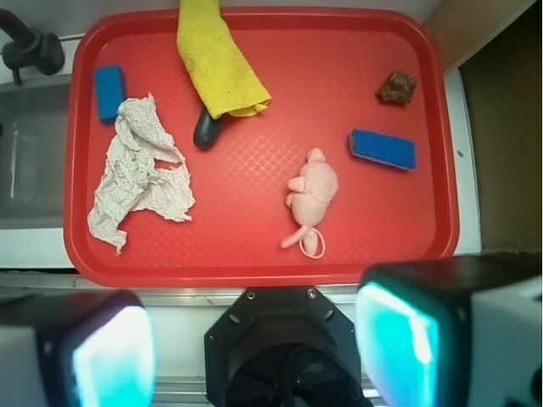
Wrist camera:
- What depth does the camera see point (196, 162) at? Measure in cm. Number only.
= 28.5
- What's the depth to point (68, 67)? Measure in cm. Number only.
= 29.7
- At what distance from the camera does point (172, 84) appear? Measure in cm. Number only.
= 29.1
